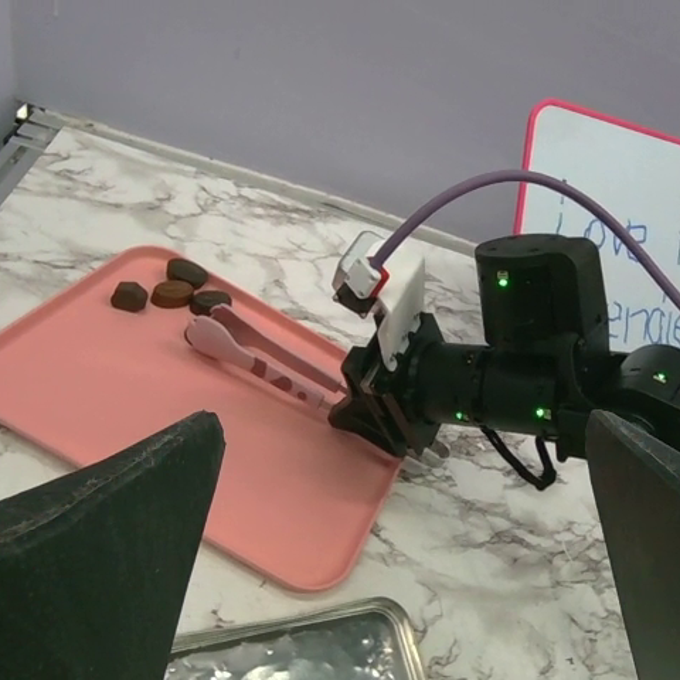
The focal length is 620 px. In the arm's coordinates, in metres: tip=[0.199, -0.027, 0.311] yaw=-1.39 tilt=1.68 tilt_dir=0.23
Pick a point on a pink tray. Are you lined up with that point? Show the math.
Pink tray: pixel (89, 374)
Going straight down, the gripper lands: below the picture
Error right in the picture ≈ -0.145 m
Error up in the picture ≈ 0.230 m
Picture right, in the arm's axes = (cos(yaw), sin(yaw)) = (cos(-1.39), sin(-1.39)) = (0.180, -0.984)
Picture up, in the arm's axes = (-sin(yaw), cos(yaw)) = (0.984, 0.180)
Move = error right × picture right + error up × picture up = -0.145 × (0.180, -0.984) + 0.230 × (0.984, 0.180) = (0.200, 0.184) m
New position = tip + move = (0.199, -0.027) + (0.200, 0.184) = (0.399, 0.157) m
Length of the move = √(0.200² + 0.184²) = 0.272 m
Lined up (within 0.02 m)? 0.272 ≥ 0.02, so no
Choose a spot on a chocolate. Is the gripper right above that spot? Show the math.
Chocolate: pixel (128, 298)
Going straight down, the gripper lands: below the picture
Error right in the picture ≈ -0.143 m
Error up in the picture ≈ 0.306 m
Picture right, in the arm's axes = (cos(yaw), sin(yaw)) = (cos(-1.39), sin(-1.39)) = (0.180, -0.984)
Picture up, in the arm's axes = (-sin(yaw), cos(yaw)) = (0.984, 0.180)
Move = error right × picture right + error up × picture up = -0.143 × (0.180, -0.984) + 0.306 × (0.984, 0.180) = (0.275, 0.196) m
New position = tip + move = (0.199, -0.027) + (0.275, 0.196) = (0.474, 0.169) m
Length of the move = √(0.275² + 0.196²) = 0.338 m
Lined up (within 0.02 m)? 0.338 ≥ 0.02, so no
